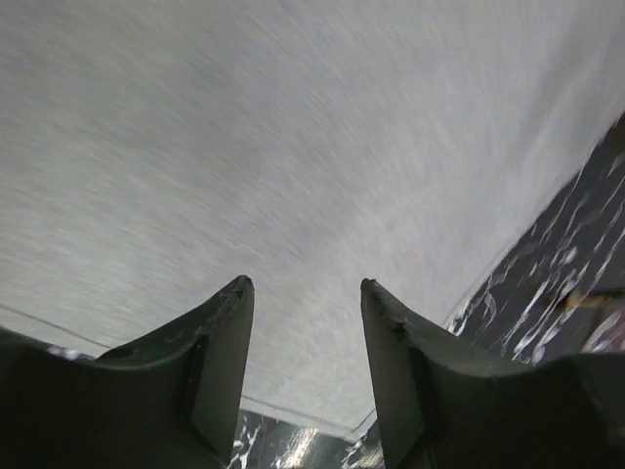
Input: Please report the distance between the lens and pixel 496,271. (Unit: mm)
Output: 351 mm
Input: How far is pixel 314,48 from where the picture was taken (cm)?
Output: 20.6 cm
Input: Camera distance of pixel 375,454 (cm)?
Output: 38.4 cm
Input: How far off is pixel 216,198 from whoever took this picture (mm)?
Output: 215 mm
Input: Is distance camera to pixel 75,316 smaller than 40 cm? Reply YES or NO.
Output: YES
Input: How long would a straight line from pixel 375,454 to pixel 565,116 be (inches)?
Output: 14.2 in
